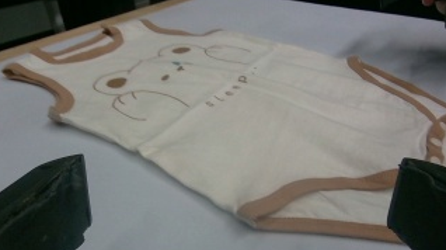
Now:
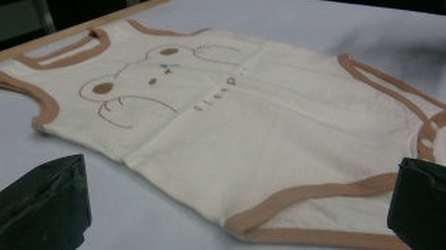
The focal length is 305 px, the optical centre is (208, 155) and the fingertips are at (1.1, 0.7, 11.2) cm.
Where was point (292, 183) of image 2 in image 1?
[303, 175]
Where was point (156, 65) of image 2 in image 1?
[168, 62]
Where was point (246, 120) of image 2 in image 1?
[257, 115]
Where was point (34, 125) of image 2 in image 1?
[50, 115]
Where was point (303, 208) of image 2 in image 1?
[314, 199]
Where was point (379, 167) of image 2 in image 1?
[388, 163]
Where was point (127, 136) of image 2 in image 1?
[141, 127]
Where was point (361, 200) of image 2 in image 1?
[370, 193]
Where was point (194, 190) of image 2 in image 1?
[207, 179]
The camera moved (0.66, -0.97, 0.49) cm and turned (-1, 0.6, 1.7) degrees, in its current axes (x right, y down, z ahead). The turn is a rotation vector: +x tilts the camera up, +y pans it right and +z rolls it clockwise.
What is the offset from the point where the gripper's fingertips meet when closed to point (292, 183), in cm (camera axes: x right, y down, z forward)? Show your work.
Same point in image 1: (303, 175)
Lens distortion: small
Without the rotation = (303, 175) rotated by (1, -0.6, -1.7) degrees = (300, 167)
Shift in y = 167 - 183 = -16 px
Pixels from centre = 167 - 155 = 12 px
Depth = (focal length * move down - pixels from centre * move ahead) / shift = (305 * (-0.97) - 12 * 0.49) / (-16) = (-295.85 - 5.88) / (-16) = -301.73 / (-16) = 18.9 cm
Right of the camera = (x - centre x) * depth / focal length = (292 - 208) * 18.9 / 305 = 5.2 cm
Down from the camera = (y - centre y) * depth / focal length = (183 - 155) * 18.9 / 305 = 1.7 cm
Offset = (right, down, depth) - fingertips = (5.2, 1.7, 18.9) - (1.1, 0.7, 11.2) = (4.1, 1.0, 7.7) cm
Would the fingertips close on that exact spot? no
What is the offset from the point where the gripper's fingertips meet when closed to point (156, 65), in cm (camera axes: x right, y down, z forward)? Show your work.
Same point in image 1: (168, 62)
Lens distortion: small
Without the rotation = (168, 62) rotated by (1, -0.6, -1.7) degrees = (162, 57)
Shift in y = 57 - 65 = -8 px, too small to triangulate
Depth by eye ~ 34.6 cm
Right of the camera = (x - centre x) * depth / focal length = (156 - 208) * 34.6 / 305 = -5.9 cm
Down from the camera = (y - centre y) * depth / focal length = (65 - 155) * 34.6 / 305 = -10.2 cm
Offset = (right, down, depth) - fingertips = (-5.9, -10.2, 34.6) - (1.1, 0.7, 11.2) = (-7.0, -10.9, 23.4) cm
Would the fingertips close on that exact spot? no
